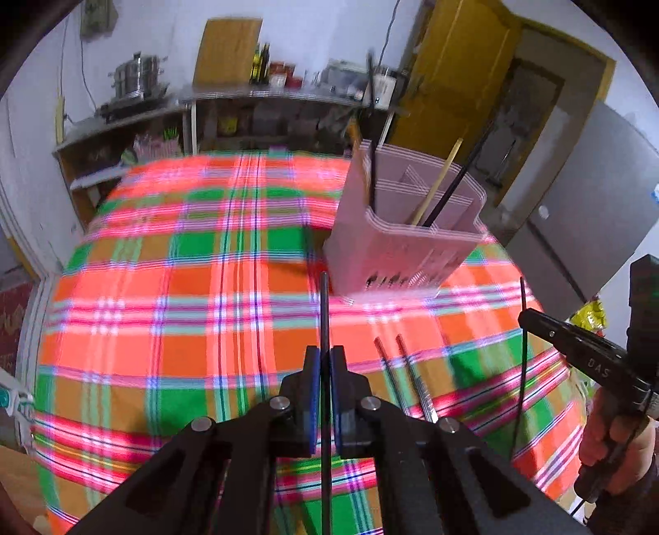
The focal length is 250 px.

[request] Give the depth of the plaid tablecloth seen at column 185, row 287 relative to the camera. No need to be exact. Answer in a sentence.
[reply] Looking through the camera, the plaid tablecloth seen at column 185, row 287 is about 235 mm away.
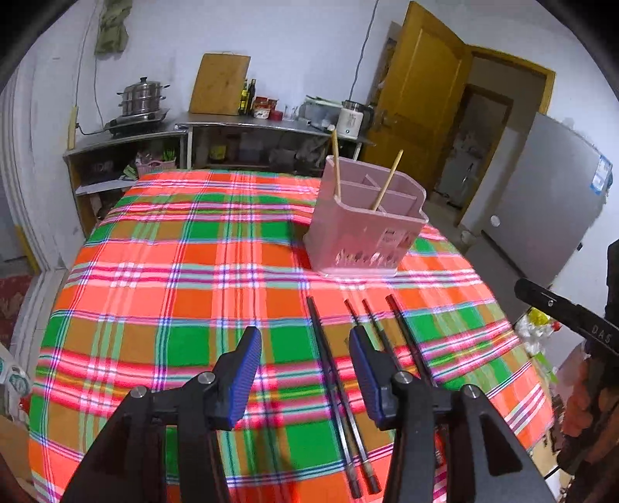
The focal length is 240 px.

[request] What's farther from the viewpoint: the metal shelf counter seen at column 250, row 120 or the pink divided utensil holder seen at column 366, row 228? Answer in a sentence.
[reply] From the camera's viewpoint, the farther of the metal shelf counter seen at column 250, row 120 and the pink divided utensil holder seen at column 366, row 228 is the metal shelf counter.
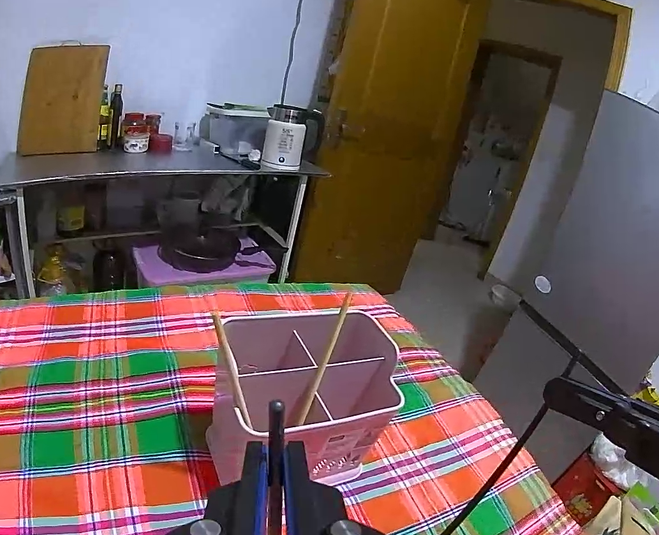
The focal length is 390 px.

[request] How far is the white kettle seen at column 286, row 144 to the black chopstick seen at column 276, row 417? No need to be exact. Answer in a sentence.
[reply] The estimated distance from the black chopstick seen at column 276, row 417 to the white kettle seen at column 286, row 144 is 1361 mm.
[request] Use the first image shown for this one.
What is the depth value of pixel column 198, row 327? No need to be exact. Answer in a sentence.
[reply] The range from the camera to pixel column 198, row 327 is 215 mm.
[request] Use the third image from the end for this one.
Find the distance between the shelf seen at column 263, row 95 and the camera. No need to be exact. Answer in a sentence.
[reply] From where the picture was taken, the shelf seen at column 263, row 95 is about 853 mm away.
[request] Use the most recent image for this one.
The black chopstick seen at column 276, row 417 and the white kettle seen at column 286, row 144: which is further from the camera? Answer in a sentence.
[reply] Comparing the white kettle seen at column 286, row 144 and the black chopstick seen at column 276, row 417, the more distant object is the white kettle.
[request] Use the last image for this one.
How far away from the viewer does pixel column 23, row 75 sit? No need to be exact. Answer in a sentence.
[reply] The camera sees pixel column 23, row 75 at a depth of 1020 mm.
